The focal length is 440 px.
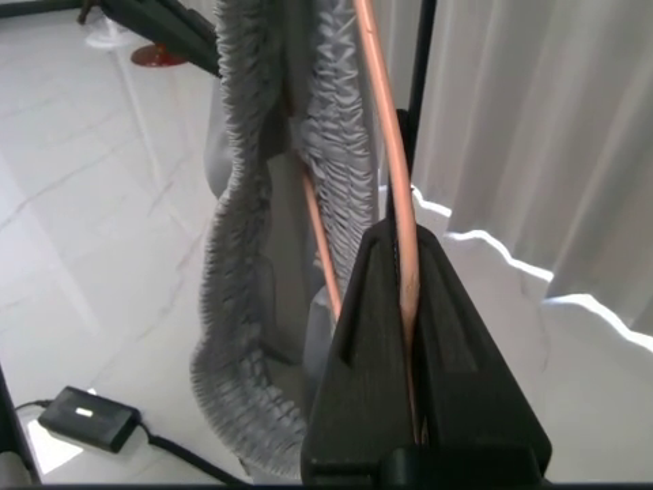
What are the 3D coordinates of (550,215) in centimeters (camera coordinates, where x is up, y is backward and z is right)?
(9.1, -131.3, 69.6)

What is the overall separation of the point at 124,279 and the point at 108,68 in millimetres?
1849

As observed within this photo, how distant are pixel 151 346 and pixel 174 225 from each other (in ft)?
1.772

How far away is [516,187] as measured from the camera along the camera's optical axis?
138.1 cm

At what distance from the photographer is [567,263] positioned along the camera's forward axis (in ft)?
4.197

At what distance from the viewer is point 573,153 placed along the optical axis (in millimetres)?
1164

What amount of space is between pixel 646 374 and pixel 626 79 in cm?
79.8

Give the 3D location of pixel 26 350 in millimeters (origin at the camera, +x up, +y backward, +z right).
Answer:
(-285, -1233, -807)

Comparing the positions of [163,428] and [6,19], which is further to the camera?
[6,19]

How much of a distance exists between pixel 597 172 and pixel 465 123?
43.6 cm

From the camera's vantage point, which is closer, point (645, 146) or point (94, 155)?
point (645, 146)

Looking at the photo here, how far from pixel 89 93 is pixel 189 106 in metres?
0.577

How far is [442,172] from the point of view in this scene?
5.247 feet

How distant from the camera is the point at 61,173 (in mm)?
1866

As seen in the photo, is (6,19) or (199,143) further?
(6,19)

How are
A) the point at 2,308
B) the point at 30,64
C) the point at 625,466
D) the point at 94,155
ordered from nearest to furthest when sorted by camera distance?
the point at 625,466 → the point at 2,308 → the point at 94,155 → the point at 30,64

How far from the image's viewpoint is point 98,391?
1.149m

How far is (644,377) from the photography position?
1149 mm

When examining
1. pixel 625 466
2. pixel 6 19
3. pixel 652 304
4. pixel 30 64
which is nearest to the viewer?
pixel 625 466

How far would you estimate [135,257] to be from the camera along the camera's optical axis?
1.518 metres

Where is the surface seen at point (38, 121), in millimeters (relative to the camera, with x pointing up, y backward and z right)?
(593, -2196, -1379)

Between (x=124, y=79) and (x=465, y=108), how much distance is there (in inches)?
82.26

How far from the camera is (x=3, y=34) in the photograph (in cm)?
310.2
